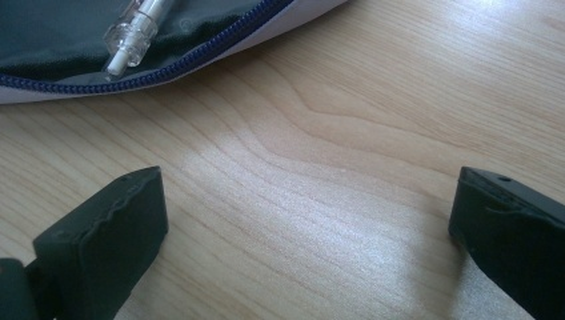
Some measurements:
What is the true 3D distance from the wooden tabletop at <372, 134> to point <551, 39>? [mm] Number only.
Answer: 105
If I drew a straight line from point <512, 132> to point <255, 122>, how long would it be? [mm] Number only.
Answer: 101
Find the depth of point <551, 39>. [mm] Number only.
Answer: 135
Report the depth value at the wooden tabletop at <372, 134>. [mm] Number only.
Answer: 112
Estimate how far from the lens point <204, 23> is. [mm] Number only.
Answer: 119
